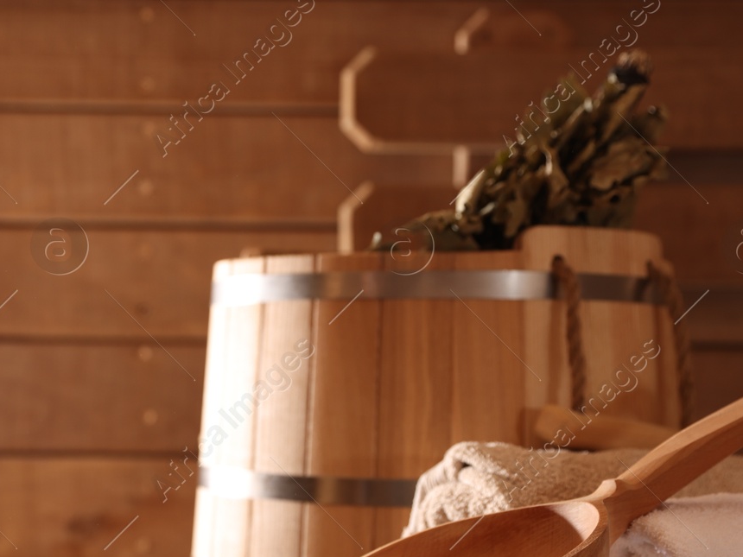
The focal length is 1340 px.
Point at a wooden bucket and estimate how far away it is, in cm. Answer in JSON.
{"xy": [402, 389], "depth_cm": 83.1}
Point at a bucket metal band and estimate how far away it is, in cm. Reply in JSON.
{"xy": [425, 286], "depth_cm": 83.2}
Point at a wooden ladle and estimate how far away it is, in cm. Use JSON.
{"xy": [538, 553], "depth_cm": 71.5}
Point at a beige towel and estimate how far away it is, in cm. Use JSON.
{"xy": [573, 479], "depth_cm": 75.2}
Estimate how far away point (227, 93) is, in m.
1.244
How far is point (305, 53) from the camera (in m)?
1.241
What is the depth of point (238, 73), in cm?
124.3
